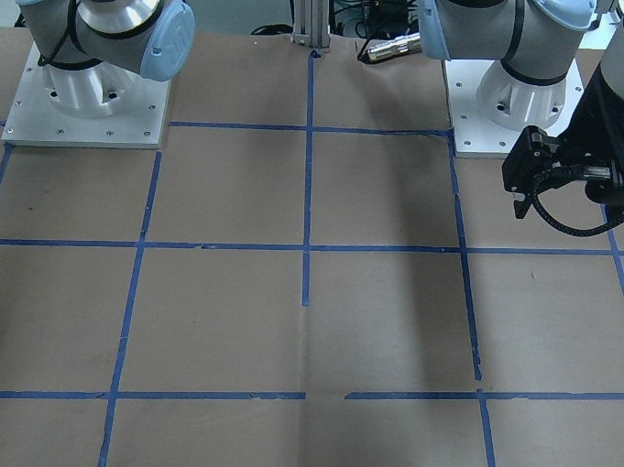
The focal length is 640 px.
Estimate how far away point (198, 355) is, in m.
0.871
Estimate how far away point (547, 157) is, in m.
0.544
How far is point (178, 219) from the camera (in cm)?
98.6
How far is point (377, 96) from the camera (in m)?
1.133
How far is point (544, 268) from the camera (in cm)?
97.6
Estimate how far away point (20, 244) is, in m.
0.947
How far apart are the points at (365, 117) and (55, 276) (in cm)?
56.4
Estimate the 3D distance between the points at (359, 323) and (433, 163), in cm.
33.1
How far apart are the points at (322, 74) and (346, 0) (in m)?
1.314
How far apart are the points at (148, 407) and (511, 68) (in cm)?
75.9
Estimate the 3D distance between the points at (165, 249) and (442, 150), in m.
0.484
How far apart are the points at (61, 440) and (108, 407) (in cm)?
6.7
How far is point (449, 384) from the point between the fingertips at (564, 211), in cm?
32.3
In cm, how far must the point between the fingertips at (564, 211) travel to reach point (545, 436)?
34.1
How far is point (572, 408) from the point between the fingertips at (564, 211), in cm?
34.2
